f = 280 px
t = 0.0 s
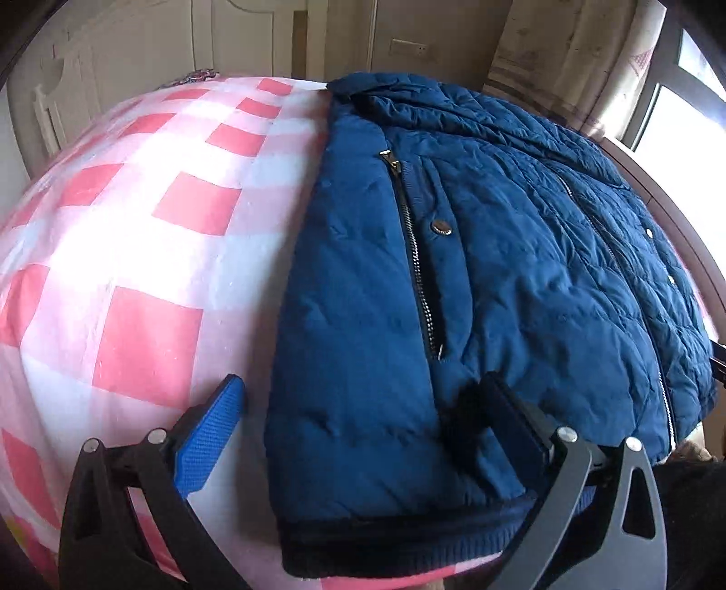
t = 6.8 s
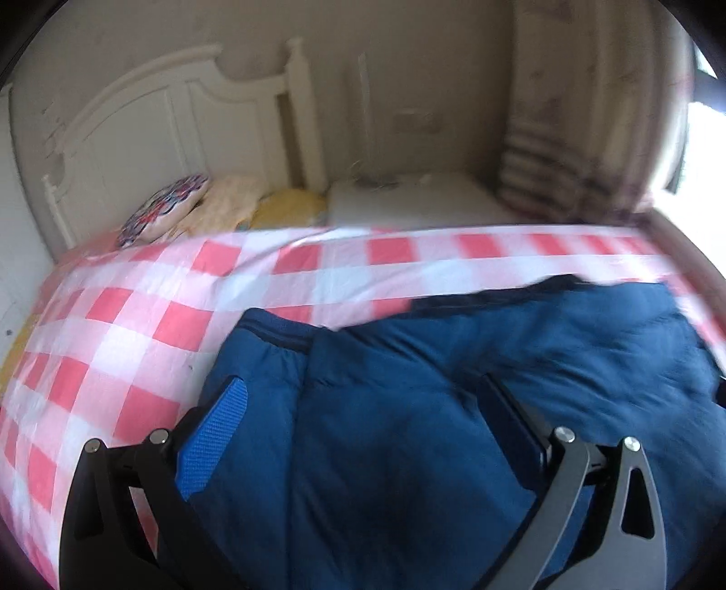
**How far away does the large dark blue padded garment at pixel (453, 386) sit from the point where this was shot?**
156 millimeters

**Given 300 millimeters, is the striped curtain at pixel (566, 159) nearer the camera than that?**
nope

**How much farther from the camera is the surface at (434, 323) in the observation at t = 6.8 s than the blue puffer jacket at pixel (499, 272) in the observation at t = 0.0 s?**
31 millimeters

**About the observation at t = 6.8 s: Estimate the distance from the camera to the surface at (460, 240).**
341 millimeters

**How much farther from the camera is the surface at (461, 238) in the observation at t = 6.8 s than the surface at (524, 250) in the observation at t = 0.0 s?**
190 millimeters

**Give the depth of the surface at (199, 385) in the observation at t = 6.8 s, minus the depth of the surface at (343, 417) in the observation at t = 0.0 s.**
125 millimeters

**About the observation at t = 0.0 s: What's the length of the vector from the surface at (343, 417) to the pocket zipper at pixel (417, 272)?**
85 millimeters

